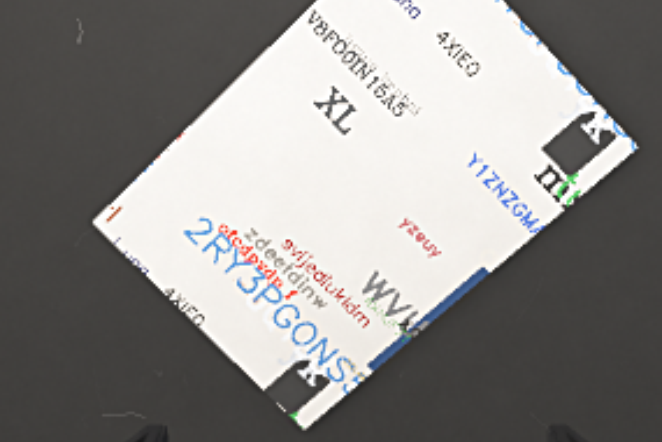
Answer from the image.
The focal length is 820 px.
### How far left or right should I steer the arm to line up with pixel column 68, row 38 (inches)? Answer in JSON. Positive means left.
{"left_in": 5.8}

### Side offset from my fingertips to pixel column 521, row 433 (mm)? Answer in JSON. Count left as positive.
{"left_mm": -82}

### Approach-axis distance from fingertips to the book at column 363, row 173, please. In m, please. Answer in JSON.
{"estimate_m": 0.250}

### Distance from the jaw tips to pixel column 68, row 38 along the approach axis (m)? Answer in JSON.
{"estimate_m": 0.280}

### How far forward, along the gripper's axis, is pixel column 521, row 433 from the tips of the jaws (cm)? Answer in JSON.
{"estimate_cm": 24.3}

